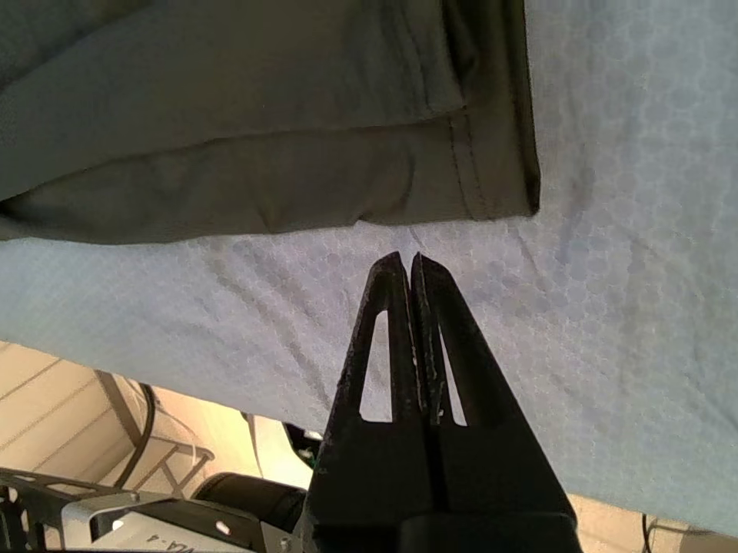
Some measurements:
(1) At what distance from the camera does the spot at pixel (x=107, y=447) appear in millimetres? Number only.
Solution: 1657
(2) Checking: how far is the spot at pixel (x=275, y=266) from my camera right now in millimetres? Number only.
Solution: 251
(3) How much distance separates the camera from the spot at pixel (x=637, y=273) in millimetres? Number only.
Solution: 177
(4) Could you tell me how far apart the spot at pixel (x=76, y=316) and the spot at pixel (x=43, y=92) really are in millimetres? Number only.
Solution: 189
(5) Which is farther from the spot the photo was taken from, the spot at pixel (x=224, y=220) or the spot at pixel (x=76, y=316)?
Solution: spot at pixel (x=76, y=316)
